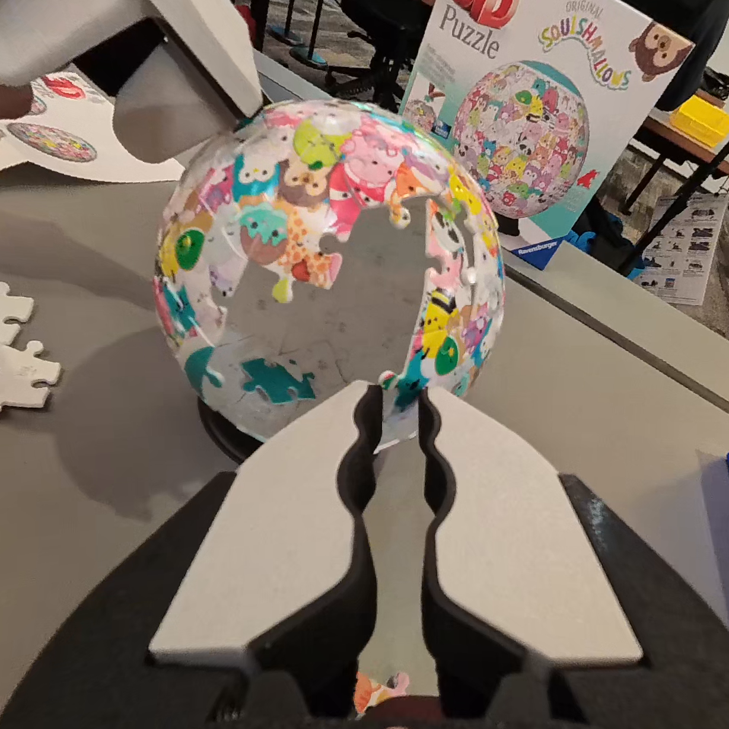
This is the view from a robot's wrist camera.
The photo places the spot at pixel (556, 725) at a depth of 4.5 cm.
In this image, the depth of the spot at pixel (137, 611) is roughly 6.6 cm.
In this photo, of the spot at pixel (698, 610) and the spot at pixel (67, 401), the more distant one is the spot at pixel (67, 401).
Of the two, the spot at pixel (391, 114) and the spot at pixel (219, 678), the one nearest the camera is the spot at pixel (219, 678).
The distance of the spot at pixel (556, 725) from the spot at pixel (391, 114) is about 16.7 cm.
